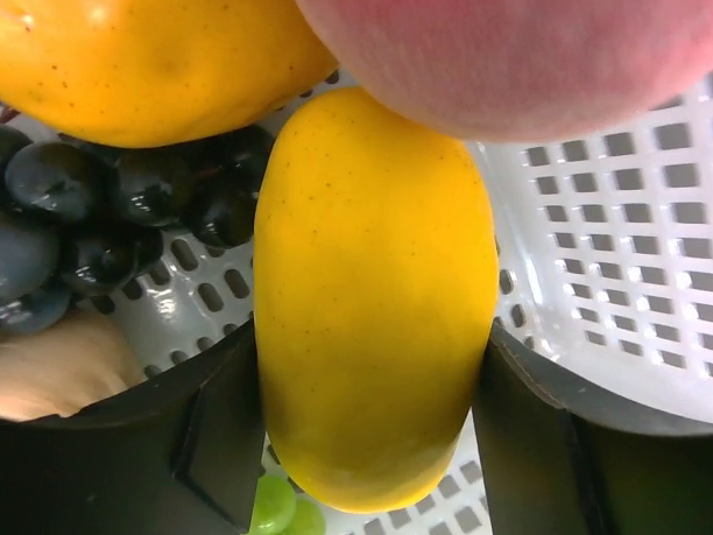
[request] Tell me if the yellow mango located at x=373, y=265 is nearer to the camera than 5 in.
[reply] yes
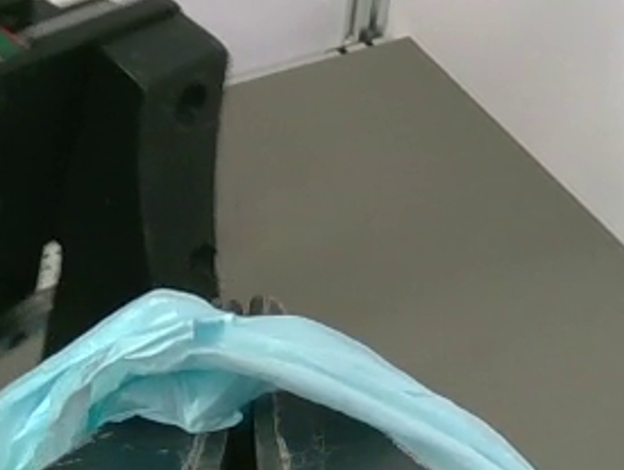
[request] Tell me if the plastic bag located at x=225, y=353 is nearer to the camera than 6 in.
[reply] yes
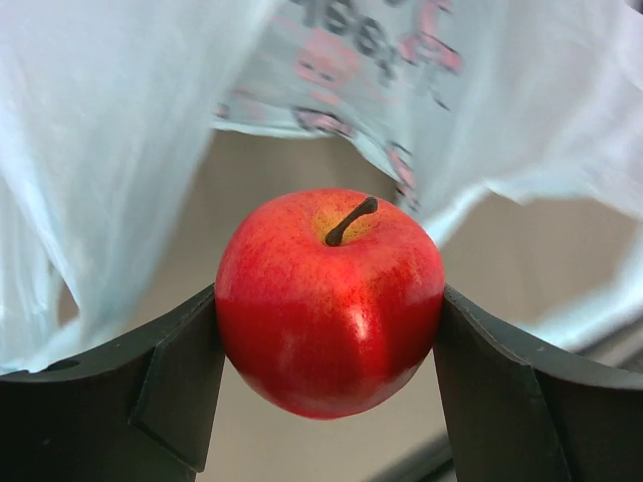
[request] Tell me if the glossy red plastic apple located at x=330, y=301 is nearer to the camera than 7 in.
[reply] yes
